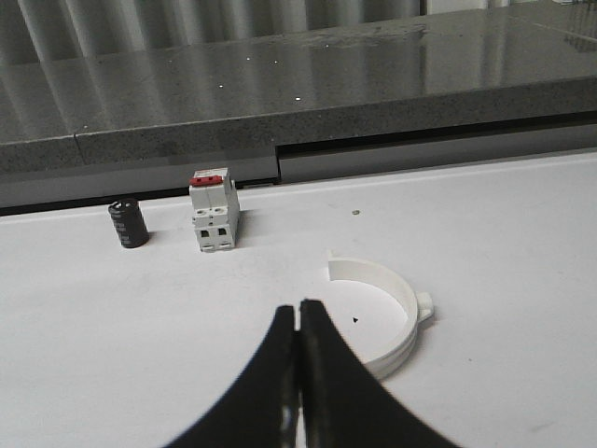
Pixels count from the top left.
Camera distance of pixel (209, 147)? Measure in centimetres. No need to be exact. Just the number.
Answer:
55
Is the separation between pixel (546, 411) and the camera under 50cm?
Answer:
yes
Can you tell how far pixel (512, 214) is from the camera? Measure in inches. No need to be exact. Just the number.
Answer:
19
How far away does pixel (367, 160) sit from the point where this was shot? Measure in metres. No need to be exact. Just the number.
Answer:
0.58
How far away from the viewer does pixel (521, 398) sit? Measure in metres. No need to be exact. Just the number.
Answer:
0.29
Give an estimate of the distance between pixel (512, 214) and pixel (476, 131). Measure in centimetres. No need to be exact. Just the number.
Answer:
15
